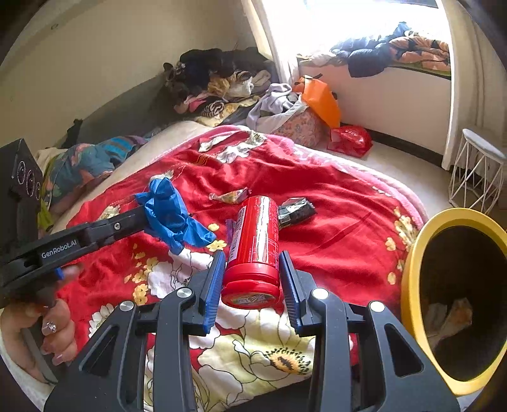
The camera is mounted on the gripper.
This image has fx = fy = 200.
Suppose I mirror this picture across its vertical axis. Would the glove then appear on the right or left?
right
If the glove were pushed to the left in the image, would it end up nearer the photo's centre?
no
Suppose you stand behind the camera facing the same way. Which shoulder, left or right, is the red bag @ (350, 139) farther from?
left
